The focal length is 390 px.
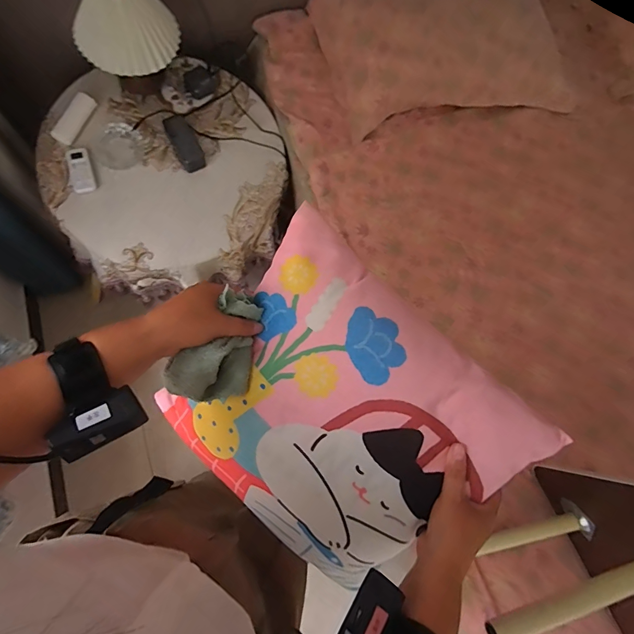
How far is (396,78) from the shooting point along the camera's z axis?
1002 mm

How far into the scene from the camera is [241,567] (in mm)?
477

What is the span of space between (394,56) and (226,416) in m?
0.976

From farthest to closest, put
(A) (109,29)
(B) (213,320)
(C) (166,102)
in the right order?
(C) (166,102)
(A) (109,29)
(B) (213,320)

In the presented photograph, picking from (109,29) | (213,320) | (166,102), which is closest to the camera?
(213,320)

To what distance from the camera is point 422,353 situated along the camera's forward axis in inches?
16.25

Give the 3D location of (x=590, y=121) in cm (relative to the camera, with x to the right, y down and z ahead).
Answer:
(85.7, -61.5, 124.6)

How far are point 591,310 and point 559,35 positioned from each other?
100.2 cm

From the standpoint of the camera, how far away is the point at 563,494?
85.4cm

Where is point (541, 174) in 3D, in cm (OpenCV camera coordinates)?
(65.1, -41.4, 115.1)

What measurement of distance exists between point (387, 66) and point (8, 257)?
1.239 meters

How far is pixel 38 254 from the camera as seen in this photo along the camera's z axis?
125.4 cm

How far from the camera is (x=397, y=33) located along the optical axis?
3.217ft

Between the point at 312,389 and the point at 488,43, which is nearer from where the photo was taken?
the point at 312,389

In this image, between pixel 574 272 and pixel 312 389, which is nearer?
pixel 312 389

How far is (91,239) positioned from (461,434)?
91.1cm

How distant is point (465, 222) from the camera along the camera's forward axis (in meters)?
1.046

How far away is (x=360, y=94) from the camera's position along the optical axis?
3.380 feet

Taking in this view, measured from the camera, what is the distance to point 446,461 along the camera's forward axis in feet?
1.380

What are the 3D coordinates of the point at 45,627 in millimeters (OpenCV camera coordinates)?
(-149, 171, 215)

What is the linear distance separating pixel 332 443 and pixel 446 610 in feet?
0.576

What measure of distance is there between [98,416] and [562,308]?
107.3 centimetres

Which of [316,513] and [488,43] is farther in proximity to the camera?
[488,43]
